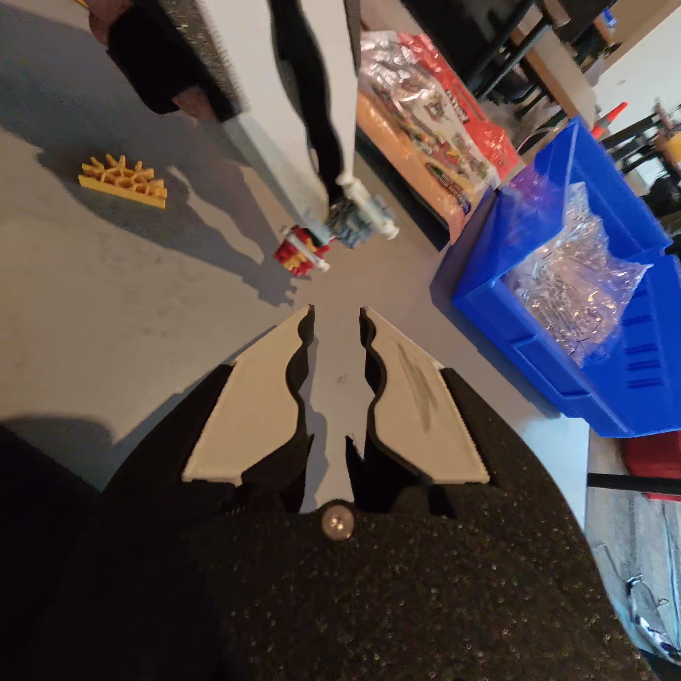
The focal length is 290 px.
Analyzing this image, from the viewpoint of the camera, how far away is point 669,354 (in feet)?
0.919

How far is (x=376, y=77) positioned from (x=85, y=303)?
1.254ft

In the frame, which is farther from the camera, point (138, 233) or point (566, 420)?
point (566, 420)

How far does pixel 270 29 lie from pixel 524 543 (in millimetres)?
157

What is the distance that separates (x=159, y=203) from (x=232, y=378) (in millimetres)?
138

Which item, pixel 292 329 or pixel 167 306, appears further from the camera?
pixel 167 306

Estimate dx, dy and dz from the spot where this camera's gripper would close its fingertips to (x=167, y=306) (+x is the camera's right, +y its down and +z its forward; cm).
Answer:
(-9.4, -0.3, 0.1)

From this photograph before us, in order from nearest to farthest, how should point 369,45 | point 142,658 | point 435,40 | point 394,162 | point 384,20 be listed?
point 142,658
point 394,162
point 369,45
point 384,20
point 435,40

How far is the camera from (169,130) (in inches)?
7.35

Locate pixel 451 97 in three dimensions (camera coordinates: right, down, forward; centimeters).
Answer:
(16.1, -35.2, 41.3)

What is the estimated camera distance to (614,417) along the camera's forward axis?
0.835ft

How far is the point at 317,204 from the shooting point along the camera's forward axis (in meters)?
0.126

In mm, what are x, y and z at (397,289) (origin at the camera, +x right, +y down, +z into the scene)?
(48, -44, 245)

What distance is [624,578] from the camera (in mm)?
1447

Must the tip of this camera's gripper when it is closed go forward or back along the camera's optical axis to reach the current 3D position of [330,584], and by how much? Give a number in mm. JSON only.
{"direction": "back", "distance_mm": 108}

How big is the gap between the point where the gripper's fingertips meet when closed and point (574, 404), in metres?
0.256

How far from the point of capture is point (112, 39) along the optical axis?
99mm

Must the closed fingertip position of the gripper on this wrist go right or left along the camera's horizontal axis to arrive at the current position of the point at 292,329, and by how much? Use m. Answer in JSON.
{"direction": "left", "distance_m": 0.020}

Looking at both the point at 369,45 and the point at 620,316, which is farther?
the point at 369,45

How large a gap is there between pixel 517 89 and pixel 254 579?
8.119 feet

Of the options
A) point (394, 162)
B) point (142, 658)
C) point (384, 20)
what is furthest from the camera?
point (384, 20)

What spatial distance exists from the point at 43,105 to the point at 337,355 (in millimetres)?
214

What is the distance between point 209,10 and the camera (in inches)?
3.22

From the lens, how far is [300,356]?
10.1 centimetres

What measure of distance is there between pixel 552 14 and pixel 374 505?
1.560 m

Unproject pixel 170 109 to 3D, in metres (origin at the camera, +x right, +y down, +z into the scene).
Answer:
(-0.071, -0.096, 0.119)

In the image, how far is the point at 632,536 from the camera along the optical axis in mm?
1598
